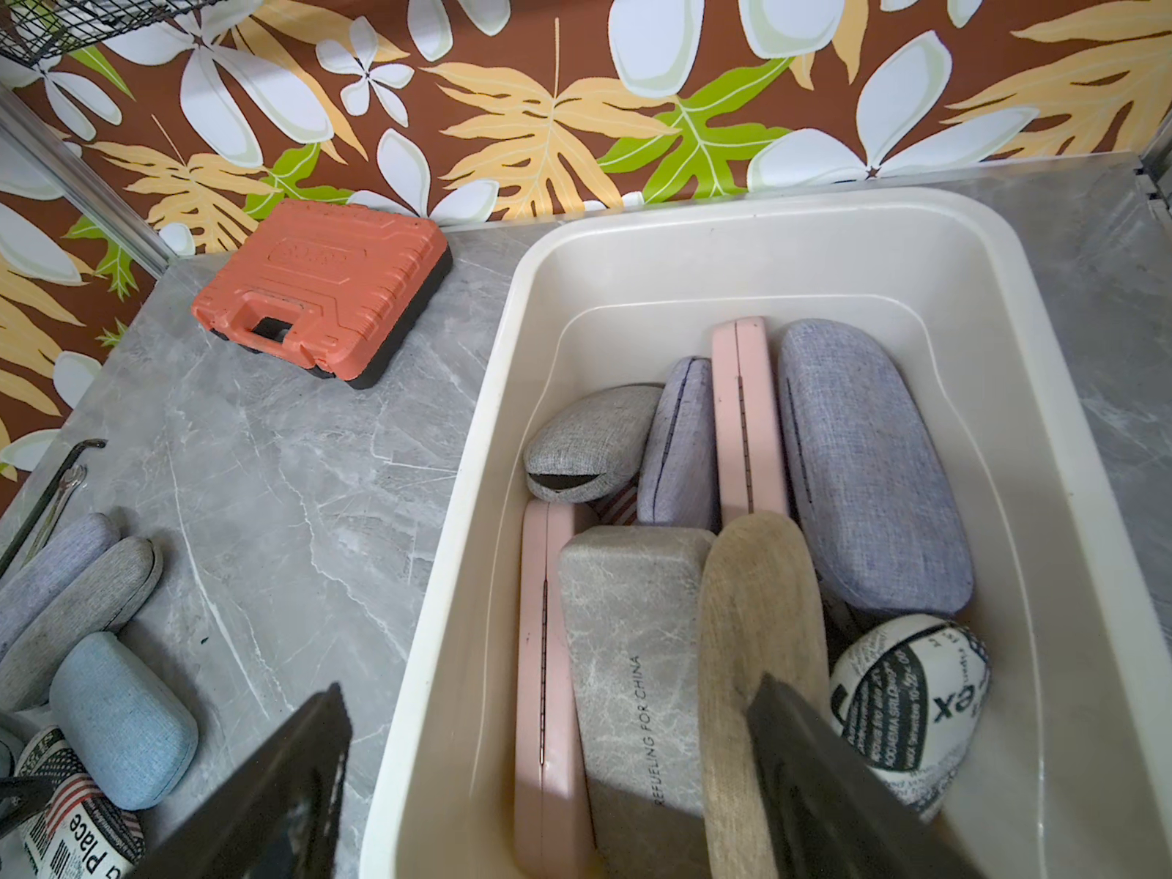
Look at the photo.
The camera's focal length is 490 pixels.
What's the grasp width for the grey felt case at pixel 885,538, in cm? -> ~7.2 centimetres
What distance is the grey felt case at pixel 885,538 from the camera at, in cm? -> ~20.1 centimetres
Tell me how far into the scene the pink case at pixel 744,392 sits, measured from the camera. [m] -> ~0.266 metres
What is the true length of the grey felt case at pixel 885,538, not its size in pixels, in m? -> ~0.149 metres
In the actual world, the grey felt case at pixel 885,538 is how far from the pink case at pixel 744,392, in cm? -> ~9.4 centimetres
